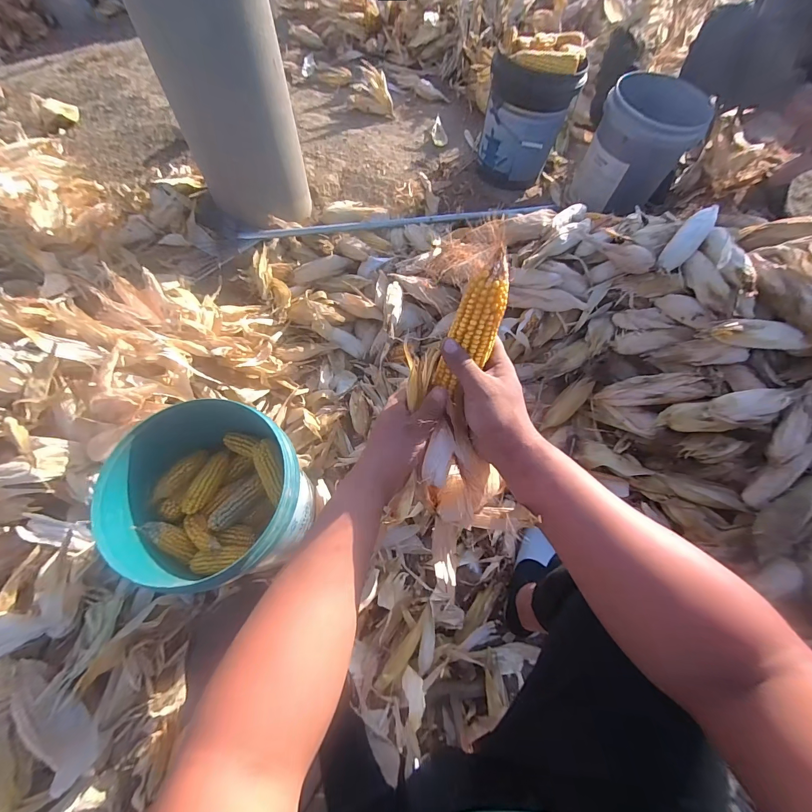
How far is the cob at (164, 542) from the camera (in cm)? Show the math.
Edges: (149, 521), (192, 559)
Actual span ≈ 10.4 cm
Apparent span = √((192 − 149)² + (559 − 521)²) = 57 px
Focal length ≈ 360 px
Depth = focal length × actual span / apparent span = 360 × 10.4 / 57 = 65.7 cm
